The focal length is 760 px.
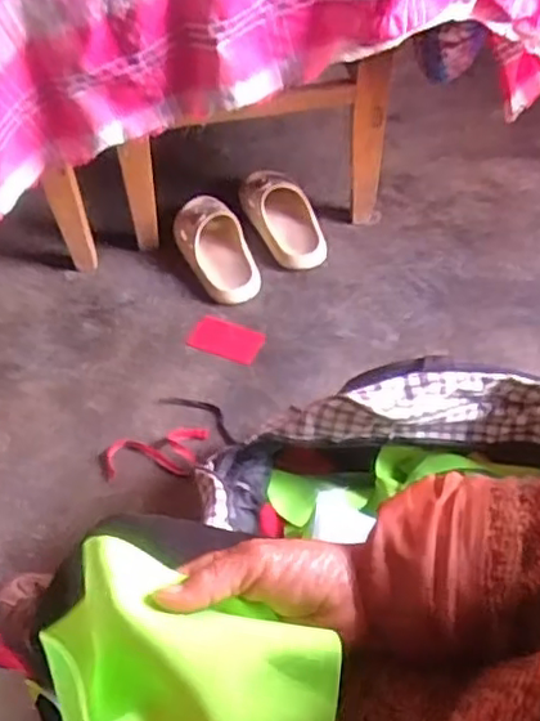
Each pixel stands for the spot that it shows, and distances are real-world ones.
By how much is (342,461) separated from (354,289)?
0.304m

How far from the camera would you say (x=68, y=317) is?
3.708ft

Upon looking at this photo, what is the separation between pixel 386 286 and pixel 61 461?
53.5 centimetres

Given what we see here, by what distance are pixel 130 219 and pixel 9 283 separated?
0.690ft

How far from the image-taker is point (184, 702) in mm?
332

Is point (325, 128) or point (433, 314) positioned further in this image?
point (325, 128)

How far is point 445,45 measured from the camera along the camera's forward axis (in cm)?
95.1

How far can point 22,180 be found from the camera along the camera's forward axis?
0.964 meters

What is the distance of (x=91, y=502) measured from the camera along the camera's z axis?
950mm

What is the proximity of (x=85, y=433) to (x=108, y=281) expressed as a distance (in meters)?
0.274

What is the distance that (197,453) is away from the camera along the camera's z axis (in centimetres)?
97.1

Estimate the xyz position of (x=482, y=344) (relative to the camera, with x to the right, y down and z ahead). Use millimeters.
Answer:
(299, -18, 1099)

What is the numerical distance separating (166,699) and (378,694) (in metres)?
0.121

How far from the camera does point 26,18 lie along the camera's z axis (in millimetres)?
823

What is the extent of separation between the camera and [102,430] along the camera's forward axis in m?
1.005

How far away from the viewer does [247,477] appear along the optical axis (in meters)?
0.843

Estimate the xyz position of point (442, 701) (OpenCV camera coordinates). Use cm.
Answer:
(8.8, 17.4, 37.5)

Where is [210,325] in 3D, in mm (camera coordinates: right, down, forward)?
(-89, -48, 1120)

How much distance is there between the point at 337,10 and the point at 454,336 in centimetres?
46.4
